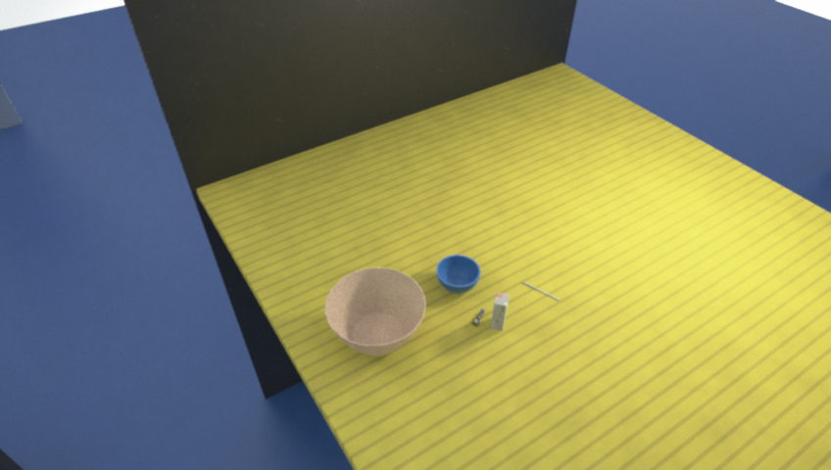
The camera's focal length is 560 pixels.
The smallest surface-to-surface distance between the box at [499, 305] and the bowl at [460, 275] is 6 cm.
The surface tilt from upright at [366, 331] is 90°.
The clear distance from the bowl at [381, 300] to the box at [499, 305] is 12 cm.
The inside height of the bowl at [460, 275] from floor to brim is 4 cm.
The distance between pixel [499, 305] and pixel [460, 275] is 16 cm.
